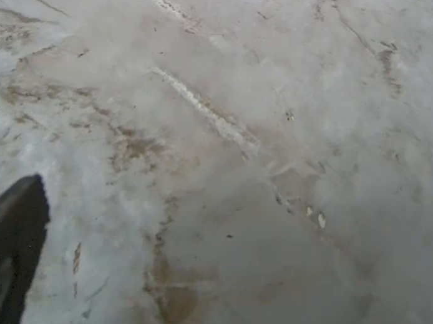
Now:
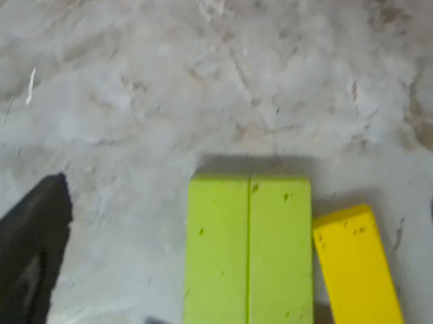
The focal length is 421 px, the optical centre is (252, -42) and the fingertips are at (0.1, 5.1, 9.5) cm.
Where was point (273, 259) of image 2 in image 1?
out of view
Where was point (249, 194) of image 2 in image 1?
out of view
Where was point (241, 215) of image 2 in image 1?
out of view
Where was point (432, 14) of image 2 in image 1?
[188, 141]
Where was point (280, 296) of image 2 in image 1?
out of view
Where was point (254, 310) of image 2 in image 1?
out of view
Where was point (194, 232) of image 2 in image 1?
out of view
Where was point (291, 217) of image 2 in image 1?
out of view
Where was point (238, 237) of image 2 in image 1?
out of view
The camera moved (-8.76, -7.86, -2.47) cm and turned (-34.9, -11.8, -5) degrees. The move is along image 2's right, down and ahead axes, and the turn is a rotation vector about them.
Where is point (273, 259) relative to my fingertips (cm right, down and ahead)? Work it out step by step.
Same point in image 1: out of view, so can't triangulate
Estimated depth ≈ 19.5 cm
Right of the camera ≈ 1.0 cm
Down from the camera ≈ 13.1 cm
From the fingertips = (right, down, depth) - fingertips = (1.0, 13.1, 19.5) - (0.1, 5.1, 9.5) = (0.9, 8.0, 10.0) cm
If I closed now, would that point be between the fingertips? no
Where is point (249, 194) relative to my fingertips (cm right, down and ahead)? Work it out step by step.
Same point in image 1: out of view, so can't triangulate
Estimated depth ≈ 20.4 cm
Right of the camera ≈ -0.2 cm
Down from the camera ≈ 10.7 cm
From the fingertips = (right, down, depth) - fingertips = (-0.2, 10.7, 20.4) - (0.1, 5.1, 9.5) = (-0.3, 5.6, 10.9) cm
If I closed now, would that point be between the fingertips? no
